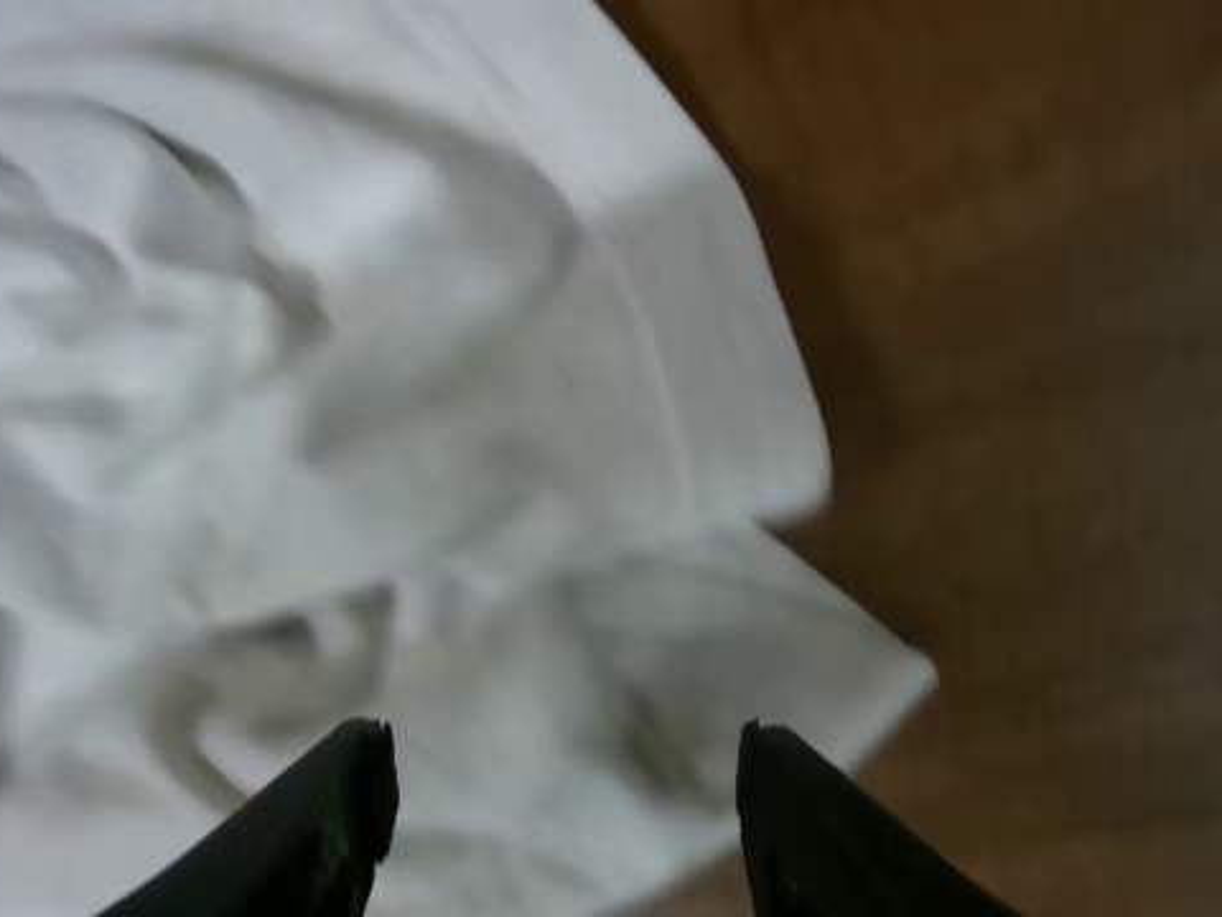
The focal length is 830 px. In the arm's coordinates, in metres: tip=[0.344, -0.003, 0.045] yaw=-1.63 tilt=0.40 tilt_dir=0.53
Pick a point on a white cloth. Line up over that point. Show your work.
White cloth: at (294, 429)
Going straight down, the gripper lands at: (639, 617)
Error right in the image ≈ -0.071 m
Error up in the image ≈ 0.032 m
Image right, in the arm's axes = (cos(yaw), sin(yaw)) = (cos(-1.63), sin(-1.63)) = (-0.059, -0.998)
Image up, in the arm's axes = (-sin(yaw), cos(yaw)) = (0.998, -0.059)
Move = error right * image right + error up * image up = -0.071 * (-0.059, -0.998) + 0.032 * (0.998, -0.059) = (0.036, 0.069) m
Goal = tip + move = (0.344, -0.003) + (0.036, 0.069) = (0.380, 0.066) m
Length of the move = sqrt(0.036^2 + 0.069^2) = 0.078 m
Lined up before moving (within 0.02 m)? 0.078 >= 0.02, so no
